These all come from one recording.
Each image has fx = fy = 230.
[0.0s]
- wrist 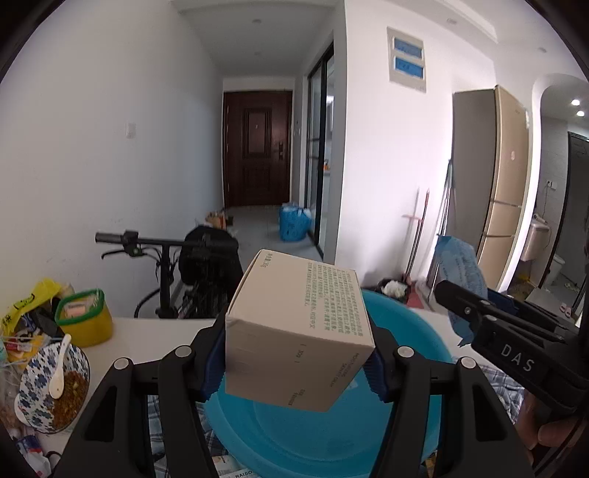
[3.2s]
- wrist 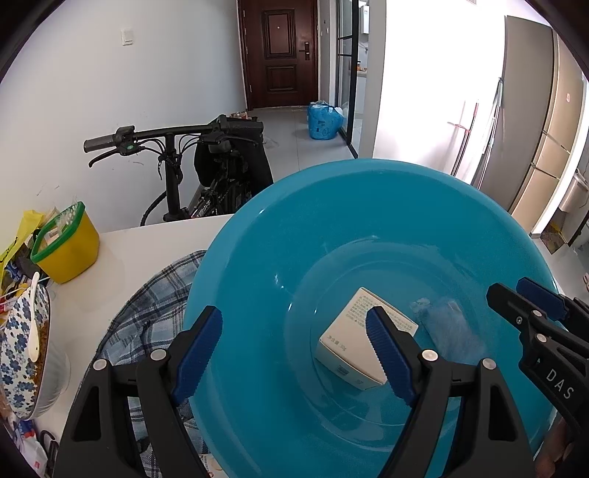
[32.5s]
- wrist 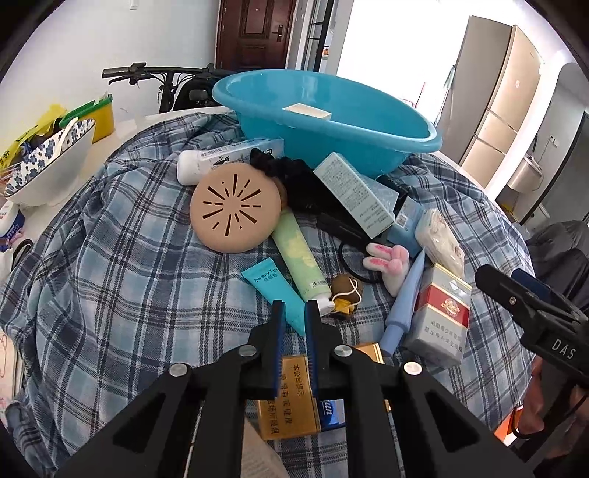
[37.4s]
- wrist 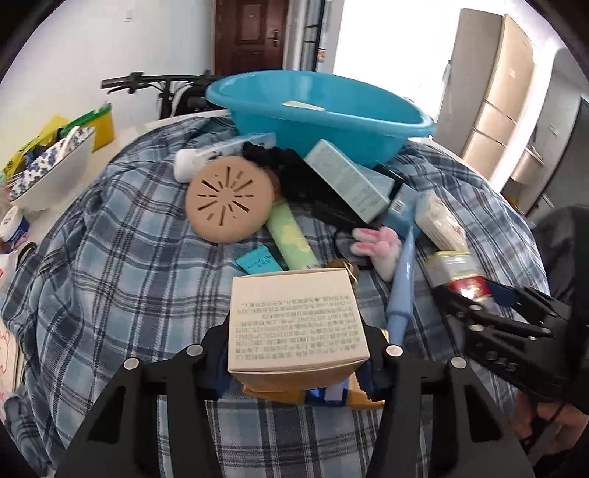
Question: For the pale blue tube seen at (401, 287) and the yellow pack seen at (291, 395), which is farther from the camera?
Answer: pale blue tube

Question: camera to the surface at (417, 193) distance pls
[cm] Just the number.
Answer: 24.5

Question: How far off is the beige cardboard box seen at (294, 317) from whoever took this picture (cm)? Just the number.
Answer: 8.2

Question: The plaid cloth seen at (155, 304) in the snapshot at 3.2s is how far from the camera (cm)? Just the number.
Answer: 21.7

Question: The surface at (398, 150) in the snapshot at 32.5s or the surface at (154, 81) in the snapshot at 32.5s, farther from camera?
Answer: surface at (154, 81) in the snapshot at 32.5s

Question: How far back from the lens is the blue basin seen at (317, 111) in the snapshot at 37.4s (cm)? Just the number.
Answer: 17.8

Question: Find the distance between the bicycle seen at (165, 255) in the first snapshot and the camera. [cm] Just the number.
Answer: 63.7

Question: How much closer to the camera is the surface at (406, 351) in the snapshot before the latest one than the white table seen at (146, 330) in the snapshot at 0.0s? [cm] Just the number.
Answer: 24.3

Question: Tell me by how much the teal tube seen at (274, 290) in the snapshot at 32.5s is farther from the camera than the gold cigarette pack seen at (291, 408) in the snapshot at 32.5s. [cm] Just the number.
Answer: 5.9

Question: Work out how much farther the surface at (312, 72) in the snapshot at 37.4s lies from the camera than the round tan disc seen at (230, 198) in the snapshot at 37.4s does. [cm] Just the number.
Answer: 18.3

